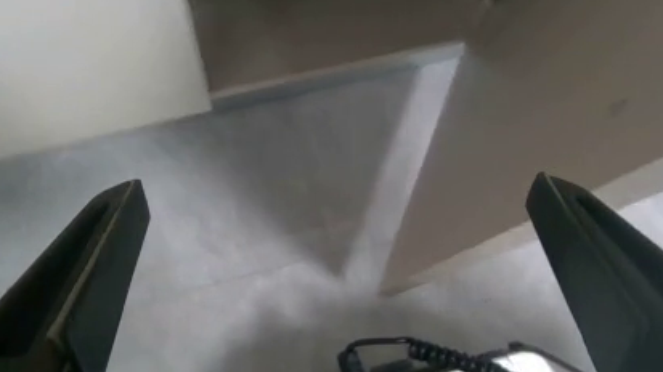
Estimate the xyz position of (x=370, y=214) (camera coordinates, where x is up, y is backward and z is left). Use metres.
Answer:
(-0.045, -0.805, -0.056)

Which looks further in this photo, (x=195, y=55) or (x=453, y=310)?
(x=453, y=310)

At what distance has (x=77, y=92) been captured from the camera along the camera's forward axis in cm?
53.9

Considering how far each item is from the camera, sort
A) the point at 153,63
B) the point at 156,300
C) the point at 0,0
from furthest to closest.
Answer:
the point at 156,300 > the point at 153,63 > the point at 0,0

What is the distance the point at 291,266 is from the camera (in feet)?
2.520

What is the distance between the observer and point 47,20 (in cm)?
42.3

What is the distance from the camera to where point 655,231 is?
2.809ft

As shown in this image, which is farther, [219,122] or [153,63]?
[219,122]

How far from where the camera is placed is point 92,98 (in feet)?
1.828

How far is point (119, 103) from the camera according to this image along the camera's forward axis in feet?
1.922

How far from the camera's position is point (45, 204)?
0.729 m

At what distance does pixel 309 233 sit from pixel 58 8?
18.40 inches

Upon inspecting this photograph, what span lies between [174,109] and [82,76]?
0.139 m

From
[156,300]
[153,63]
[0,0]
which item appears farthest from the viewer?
[156,300]

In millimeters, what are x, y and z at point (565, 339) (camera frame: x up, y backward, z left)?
(-236, -799, -357)

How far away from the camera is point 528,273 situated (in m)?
0.814

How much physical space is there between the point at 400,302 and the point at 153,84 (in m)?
0.462

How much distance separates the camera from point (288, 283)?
2.499 ft

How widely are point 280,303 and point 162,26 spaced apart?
42.8 cm

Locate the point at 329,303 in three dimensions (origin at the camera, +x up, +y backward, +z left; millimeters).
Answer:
(-176, -761, 5)

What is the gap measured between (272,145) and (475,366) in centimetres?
43.9

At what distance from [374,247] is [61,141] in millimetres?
458

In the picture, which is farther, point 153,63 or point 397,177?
point 397,177
